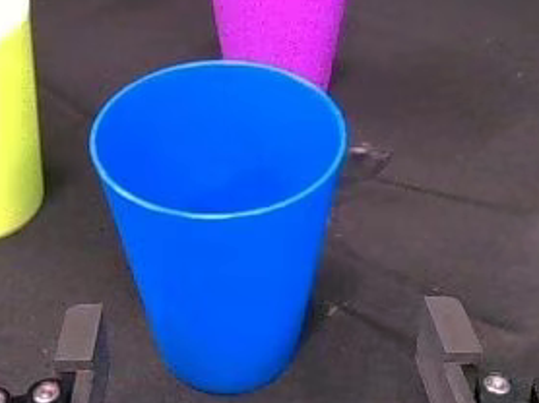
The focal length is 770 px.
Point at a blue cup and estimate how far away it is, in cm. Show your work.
Pixel: (218, 157)
Endpoints: (193, 65), (292, 355)
Apparent size = √((292 − 193)² + (355 − 65)²) = 306 px
Physical size ≈ 8.8 cm
Depth = focal length × physical size / apparent size = 770 × 8.8 / 306 = 22.1 cm
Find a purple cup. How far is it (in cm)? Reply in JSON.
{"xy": [282, 2], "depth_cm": 28.7}
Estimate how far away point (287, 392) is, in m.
0.223
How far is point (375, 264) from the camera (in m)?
0.260
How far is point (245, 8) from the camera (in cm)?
29.4
